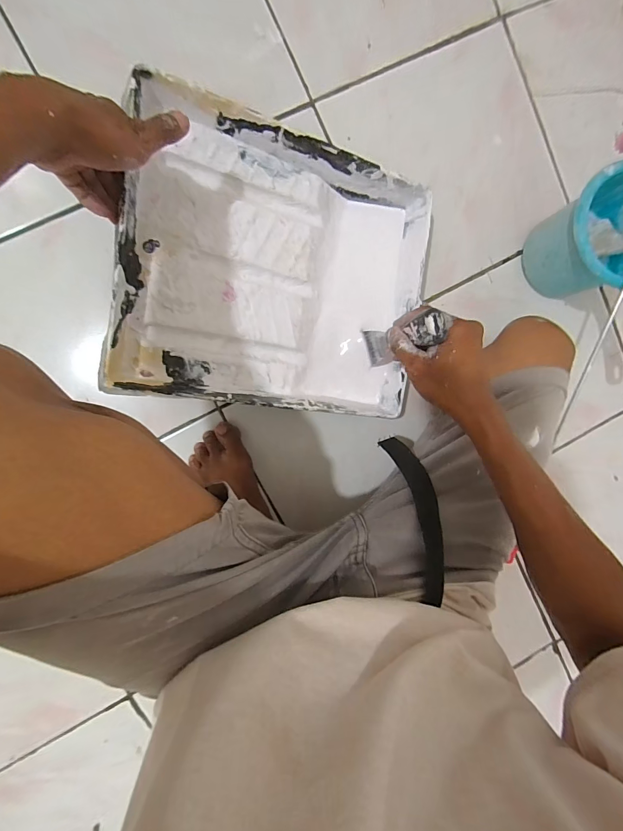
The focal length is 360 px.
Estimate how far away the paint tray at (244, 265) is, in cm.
41.7
